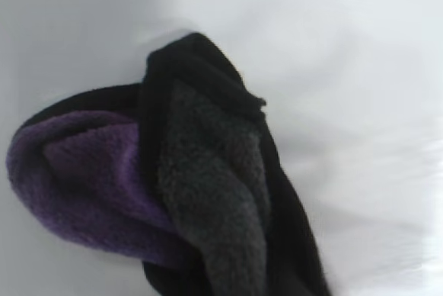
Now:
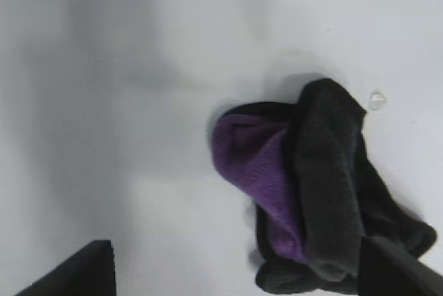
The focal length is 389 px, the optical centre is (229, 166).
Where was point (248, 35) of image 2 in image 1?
out of view
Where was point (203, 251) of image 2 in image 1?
out of view
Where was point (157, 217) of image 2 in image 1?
out of view
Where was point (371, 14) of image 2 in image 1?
out of view
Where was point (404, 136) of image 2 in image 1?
out of view
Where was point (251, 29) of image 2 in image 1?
out of view
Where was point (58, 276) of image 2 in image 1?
on the gripper
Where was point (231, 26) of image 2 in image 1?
out of view
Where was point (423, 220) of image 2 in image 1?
out of view
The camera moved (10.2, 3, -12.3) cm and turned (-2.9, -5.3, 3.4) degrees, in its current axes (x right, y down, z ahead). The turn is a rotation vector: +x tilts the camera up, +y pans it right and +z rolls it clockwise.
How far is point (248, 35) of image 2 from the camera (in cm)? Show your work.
Same point in image 1: out of view, so can't triangulate
Depth by eye ≈ 22.3 cm
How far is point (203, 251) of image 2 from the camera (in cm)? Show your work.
Same point in image 1: out of view, so can't triangulate
Depth by eye ≈ 25.4 cm
